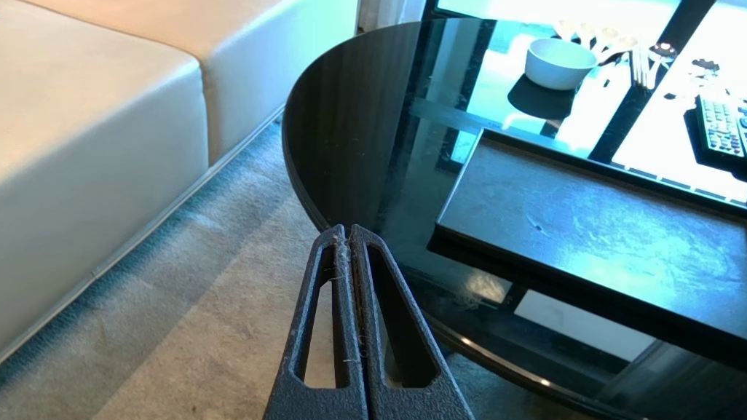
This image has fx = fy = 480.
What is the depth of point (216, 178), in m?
1.33
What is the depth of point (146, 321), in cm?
98.6
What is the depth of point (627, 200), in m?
0.61
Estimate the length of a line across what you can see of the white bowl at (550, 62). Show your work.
True span ≈ 10.4 cm
Edge pixels: (526, 56), (588, 72)
Apparent span = √((588 − 526)² + (72 − 56)²) = 64 px
